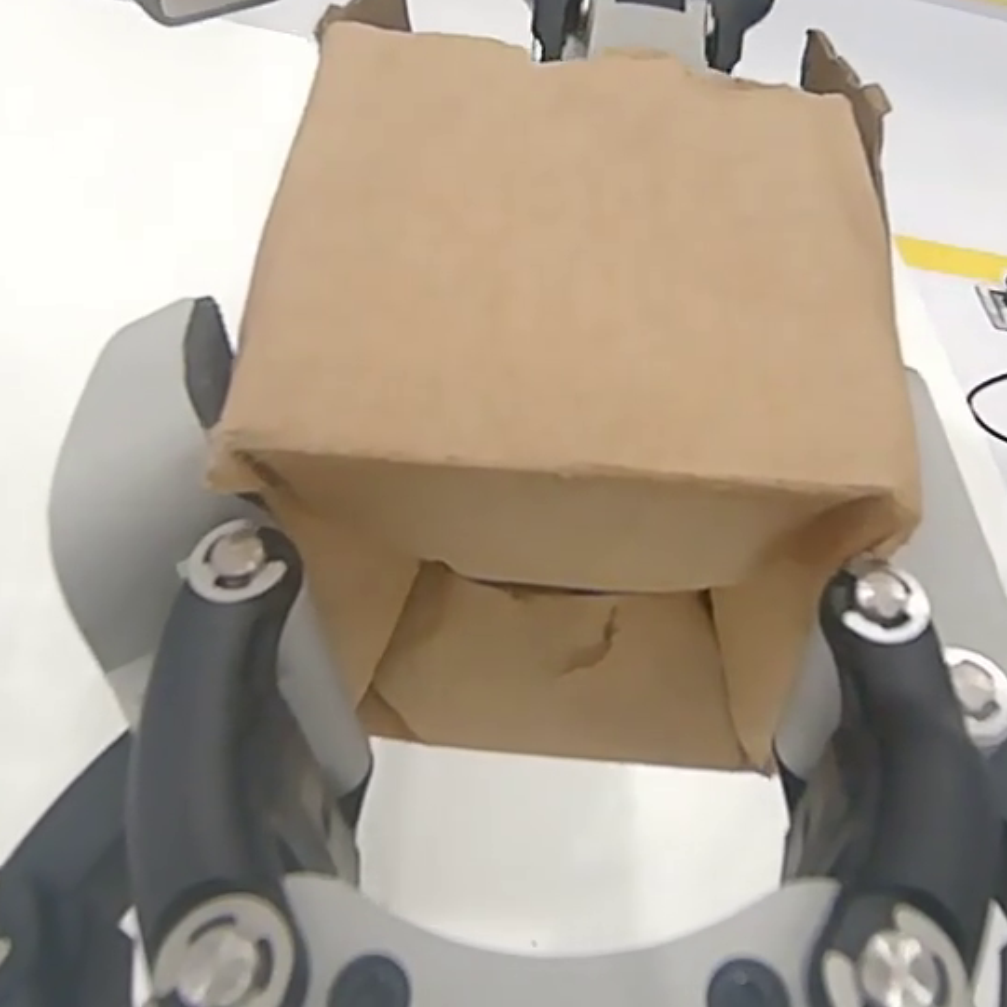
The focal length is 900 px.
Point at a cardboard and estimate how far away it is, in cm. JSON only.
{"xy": [566, 402], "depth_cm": 9.4}
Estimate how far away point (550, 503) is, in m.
0.10
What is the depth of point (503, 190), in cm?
10.6
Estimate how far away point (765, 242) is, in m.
0.10
